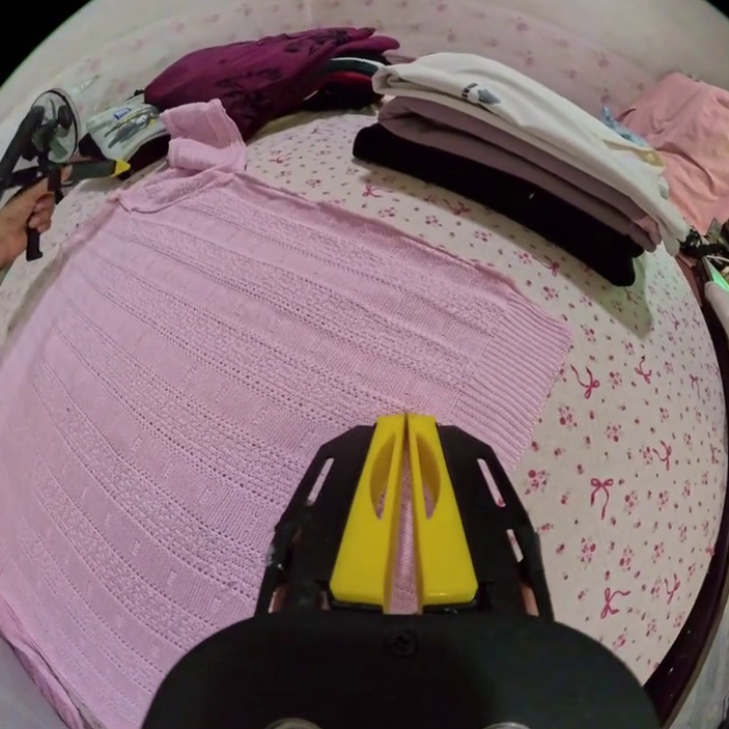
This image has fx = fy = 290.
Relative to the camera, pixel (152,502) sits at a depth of 15 cm.
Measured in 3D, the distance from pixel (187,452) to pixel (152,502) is 4 cm.
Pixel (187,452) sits 17 cm from the camera.
